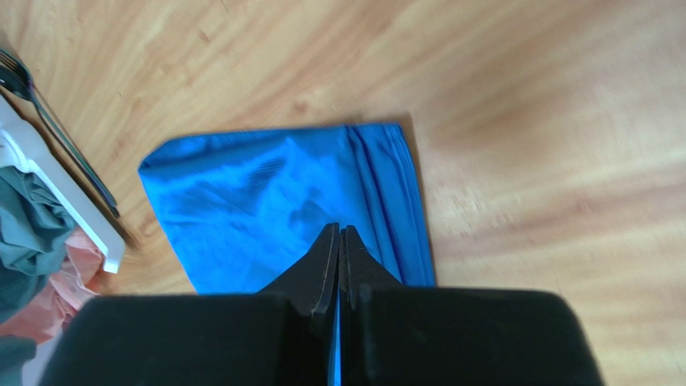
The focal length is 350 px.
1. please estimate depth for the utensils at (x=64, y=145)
The distance from the camera to the utensils at (x=64, y=145) is 393 mm.
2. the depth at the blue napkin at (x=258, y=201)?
Seen from the camera, the blue napkin at (x=258, y=201) lies at a depth of 259 mm.
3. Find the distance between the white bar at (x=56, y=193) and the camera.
From where the picture was taken, the white bar at (x=56, y=193) is about 410 mm away.
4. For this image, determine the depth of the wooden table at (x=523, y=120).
The wooden table at (x=523, y=120) sits 157 mm from the camera.
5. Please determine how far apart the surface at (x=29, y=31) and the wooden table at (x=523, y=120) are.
Straight-line distance, the surface at (x=29, y=31) to the wooden table at (x=523, y=120): 441 mm.
